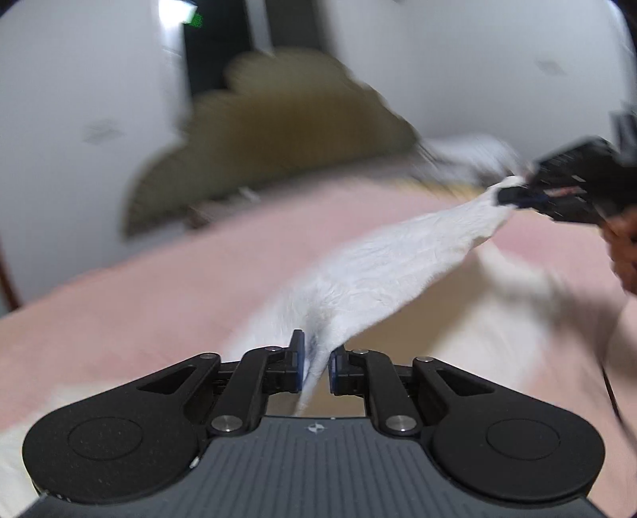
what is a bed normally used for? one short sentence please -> it's normally used for sleeping or resting on.
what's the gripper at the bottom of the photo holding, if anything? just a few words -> a piece of white fabric
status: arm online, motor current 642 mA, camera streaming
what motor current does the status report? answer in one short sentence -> the motor current is 642 mA.
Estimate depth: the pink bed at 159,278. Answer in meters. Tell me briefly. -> Maybe 0.53 m.
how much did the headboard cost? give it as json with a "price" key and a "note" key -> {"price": null, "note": "can't tell the price from a photo"}
